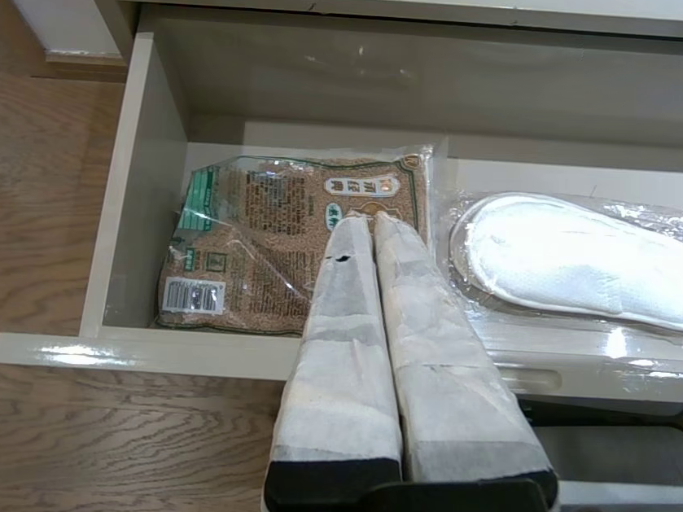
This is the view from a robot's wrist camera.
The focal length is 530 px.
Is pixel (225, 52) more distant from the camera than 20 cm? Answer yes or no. yes
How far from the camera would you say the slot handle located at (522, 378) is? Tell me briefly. Looks like 31.2 cm.
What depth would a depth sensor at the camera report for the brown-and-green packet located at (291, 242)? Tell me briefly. It's roughly 48.2 cm from the lens.
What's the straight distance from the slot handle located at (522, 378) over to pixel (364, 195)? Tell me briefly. Roughly 26.2 cm.
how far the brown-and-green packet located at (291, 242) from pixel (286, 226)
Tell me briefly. 1.8 cm or so.
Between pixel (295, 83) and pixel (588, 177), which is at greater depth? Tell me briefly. pixel (588, 177)
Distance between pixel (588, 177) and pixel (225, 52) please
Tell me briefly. ~39.6 cm
